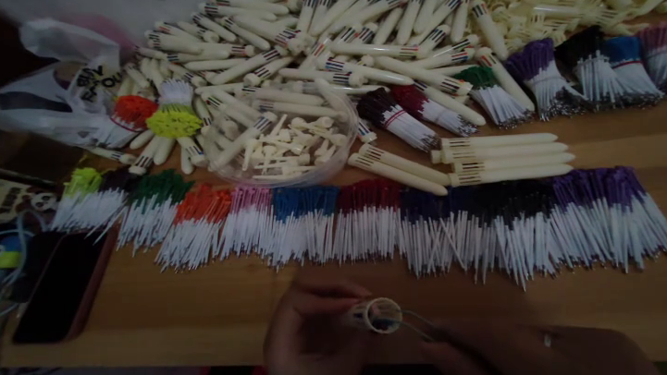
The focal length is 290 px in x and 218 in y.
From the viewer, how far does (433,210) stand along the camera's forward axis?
0.301 m

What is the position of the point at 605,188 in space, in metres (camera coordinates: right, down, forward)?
(0.248, 0.001, 0.257)

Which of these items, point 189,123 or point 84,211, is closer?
point 189,123

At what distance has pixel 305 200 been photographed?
1.106ft

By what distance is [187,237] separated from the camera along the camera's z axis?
35.2 centimetres

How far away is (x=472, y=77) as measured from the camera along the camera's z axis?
0.323m

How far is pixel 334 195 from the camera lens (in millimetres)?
330

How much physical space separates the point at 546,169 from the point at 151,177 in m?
0.477

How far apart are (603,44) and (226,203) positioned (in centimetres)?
48.1

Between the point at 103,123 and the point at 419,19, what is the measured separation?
49.4cm

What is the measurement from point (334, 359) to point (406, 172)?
0.216 meters

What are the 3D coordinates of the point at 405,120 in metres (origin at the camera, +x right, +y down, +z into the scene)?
(0.082, -0.100, 0.319)

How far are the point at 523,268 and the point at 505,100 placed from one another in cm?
22.6

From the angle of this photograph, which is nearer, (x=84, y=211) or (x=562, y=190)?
(x=562, y=190)

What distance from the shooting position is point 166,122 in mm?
362

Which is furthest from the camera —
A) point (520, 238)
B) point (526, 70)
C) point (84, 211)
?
point (84, 211)

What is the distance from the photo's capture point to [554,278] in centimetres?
25.5

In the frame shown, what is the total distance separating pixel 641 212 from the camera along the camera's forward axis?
0.824 ft

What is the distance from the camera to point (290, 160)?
34.1 cm

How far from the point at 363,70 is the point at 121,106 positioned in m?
0.334

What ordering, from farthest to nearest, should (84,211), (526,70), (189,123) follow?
(84,211)
(189,123)
(526,70)

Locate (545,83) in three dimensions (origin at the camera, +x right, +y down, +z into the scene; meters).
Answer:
(0.232, -0.150, 0.294)
